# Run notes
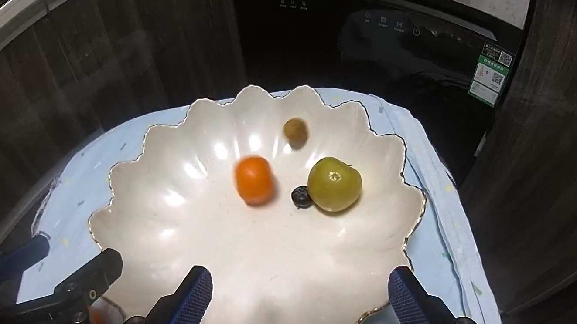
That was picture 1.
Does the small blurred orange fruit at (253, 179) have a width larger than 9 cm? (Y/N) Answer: N
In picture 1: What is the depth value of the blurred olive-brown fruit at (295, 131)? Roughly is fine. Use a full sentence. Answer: From where the picture was taken, the blurred olive-brown fruit at (295, 131) is about 28 cm away.
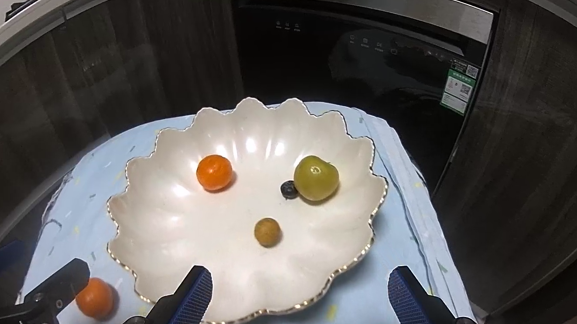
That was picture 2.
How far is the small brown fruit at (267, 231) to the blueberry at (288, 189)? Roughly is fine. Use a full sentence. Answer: A straight line from the small brown fruit at (267, 231) to the blueberry at (288, 189) would be 7 cm long.
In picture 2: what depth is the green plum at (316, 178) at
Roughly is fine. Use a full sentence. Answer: The picture puts the green plum at (316, 178) at a depth of 27 cm.
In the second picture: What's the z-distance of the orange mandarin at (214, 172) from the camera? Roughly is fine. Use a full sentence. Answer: The z-distance from the camera to the orange mandarin at (214, 172) is 30 cm.
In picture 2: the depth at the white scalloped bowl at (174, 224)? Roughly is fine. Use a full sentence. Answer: The white scalloped bowl at (174, 224) has a depth from the camera of 29 cm.
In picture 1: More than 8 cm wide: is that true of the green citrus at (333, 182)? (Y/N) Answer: N
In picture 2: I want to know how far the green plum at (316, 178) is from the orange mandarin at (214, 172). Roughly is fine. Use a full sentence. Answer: Measured point to point, the green plum at (316, 178) and the orange mandarin at (214, 172) are 12 cm apart.
